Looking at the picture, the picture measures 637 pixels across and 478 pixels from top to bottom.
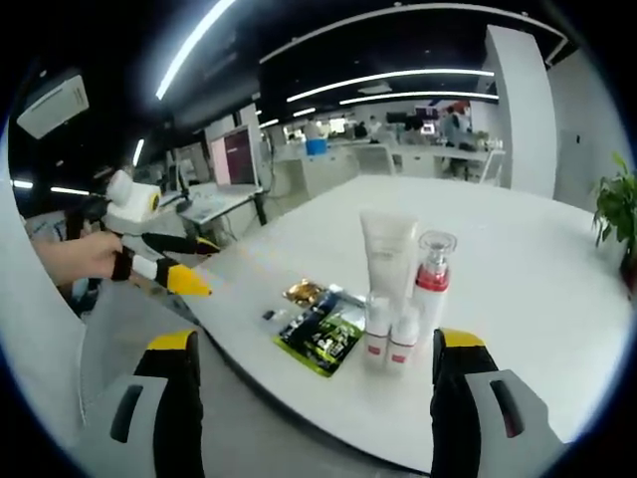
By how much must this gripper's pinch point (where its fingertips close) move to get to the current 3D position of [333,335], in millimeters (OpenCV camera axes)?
(17, 87, 168)

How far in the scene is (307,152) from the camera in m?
3.16

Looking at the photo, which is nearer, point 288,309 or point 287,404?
point 287,404

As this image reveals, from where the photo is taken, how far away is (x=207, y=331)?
0.34 meters

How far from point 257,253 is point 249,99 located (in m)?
0.46

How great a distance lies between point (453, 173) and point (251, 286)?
11.773ft

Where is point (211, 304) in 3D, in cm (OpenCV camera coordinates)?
(-22.7, 14.0, 41.1)

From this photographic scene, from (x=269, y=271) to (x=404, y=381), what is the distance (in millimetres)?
380

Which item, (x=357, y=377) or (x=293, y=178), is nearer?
(x=357, y=377)

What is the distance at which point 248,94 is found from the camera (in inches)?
19.00

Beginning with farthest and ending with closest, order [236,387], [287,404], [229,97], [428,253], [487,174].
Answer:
[487,174]
[229,97]
[236,387]
[287,404]
[428,253]

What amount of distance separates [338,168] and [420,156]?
1063 millimetres

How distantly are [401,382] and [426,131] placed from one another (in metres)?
4.69

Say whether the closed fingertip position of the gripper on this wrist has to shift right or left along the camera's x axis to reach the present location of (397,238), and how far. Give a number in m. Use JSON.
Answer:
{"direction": "right", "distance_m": 0.073}

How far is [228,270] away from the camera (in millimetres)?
528

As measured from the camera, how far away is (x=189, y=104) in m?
0.63

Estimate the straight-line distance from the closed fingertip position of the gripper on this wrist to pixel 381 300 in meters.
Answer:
0.08

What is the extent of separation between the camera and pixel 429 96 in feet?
10.85

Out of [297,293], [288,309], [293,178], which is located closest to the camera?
[288,309]

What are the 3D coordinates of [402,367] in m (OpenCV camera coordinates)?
(0.102, 0.148, 0.198)

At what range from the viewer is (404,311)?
17.9 centimetres

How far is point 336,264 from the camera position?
1.539 ft

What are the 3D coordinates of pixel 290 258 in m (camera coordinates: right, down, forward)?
(-0.063, 0.044, 0.531)

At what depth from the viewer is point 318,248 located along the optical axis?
55.0 centimetres

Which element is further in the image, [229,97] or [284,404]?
[229,97]

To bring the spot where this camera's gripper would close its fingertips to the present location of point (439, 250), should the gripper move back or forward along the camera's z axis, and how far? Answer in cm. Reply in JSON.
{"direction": "forward", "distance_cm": 4.8}

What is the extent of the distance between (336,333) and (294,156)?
3.35m
